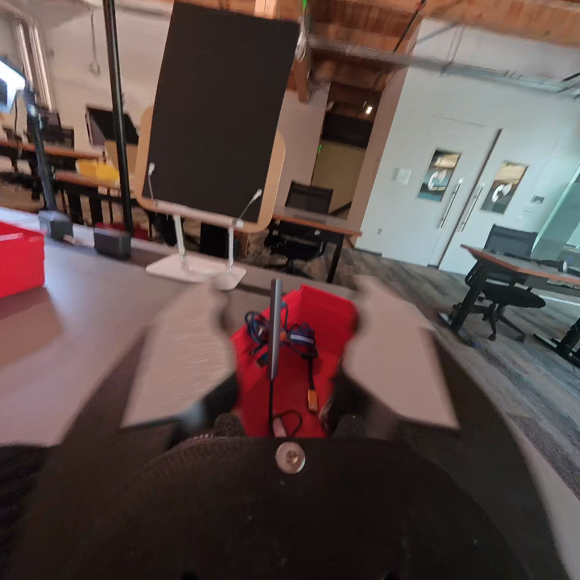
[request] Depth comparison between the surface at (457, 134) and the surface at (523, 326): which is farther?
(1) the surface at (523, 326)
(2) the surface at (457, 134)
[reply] 2
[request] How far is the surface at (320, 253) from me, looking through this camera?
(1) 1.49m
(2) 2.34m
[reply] 2
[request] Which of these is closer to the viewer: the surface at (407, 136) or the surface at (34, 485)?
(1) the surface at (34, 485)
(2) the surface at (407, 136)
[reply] 1
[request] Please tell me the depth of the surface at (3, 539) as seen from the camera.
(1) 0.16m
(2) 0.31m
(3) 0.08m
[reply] 1
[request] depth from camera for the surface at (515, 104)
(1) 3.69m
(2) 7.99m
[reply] 1
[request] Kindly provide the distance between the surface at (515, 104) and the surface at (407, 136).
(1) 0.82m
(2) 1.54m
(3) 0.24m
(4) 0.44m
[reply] 2
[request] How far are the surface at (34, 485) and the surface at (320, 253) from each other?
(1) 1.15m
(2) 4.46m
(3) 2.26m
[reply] 3
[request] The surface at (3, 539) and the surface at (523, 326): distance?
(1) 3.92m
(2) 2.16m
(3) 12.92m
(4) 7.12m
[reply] 1
